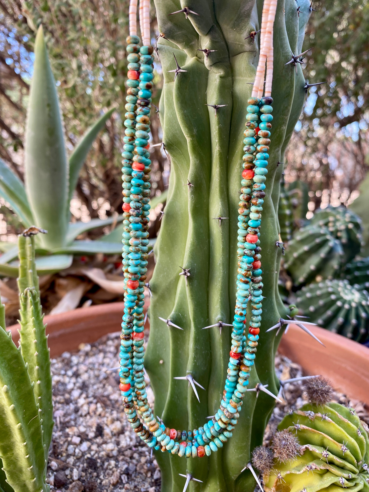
How wide do my fingers need to spread to hold the turquoise beaded necklace?
Answer: 2.8 in.
Judging from the image, how far is the terracotta pot located at (79,326) from the succulent plant located at (323,245)?
Answer: 9.4 in.
Let me know the depth of the turquoise beaded necklace.
Answer: 9.2 in.
Could you tell me the width of the aloe leaf located at (46,152)?
Answer: 1.4 in.
I'd like the distance from the camera to the succulent plant located at (323,245).
Answer: 16.5 in.
Which is greater in size, the succulent plant located at (323,245) or the aloe leaf located at (46,152)?
Answer: The aloe leaf.
